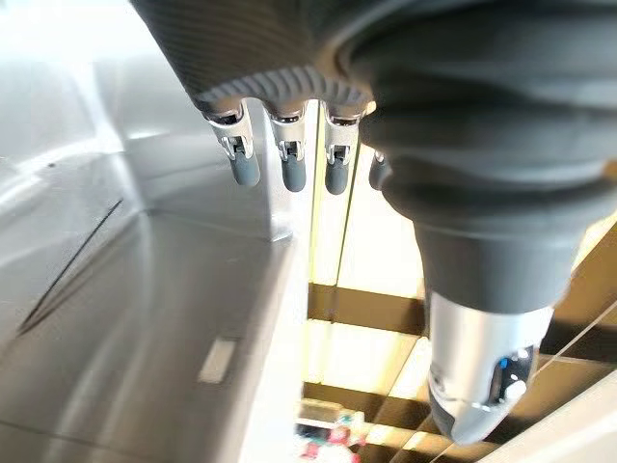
What's the camera's distance to point (45, 344)?
[a] 30 in
[b] 11 in
[c] 18 in
[d] 48 in
[b]
Please tell me the depth of point (8, 389) as seen from the camera.
[a] 10 in
[b] 6 in
[a]
Say the depth of point (166, 367).
[a] 11 in
[b] 5 in
[c] 3 in
[d] 23 in
[a]
I want to know how far point (22, 212) is from the camera.
[a] 7 in
[b] 11 in
[b]
depth from camera for point (506, 369)
[a] 2 in
[b] 1 in
[c] 4 in
[d] 3 in
[d]
Is point (406, 198) less than 3.4 in from the camera?
[a] Yes
[b] No
[a]
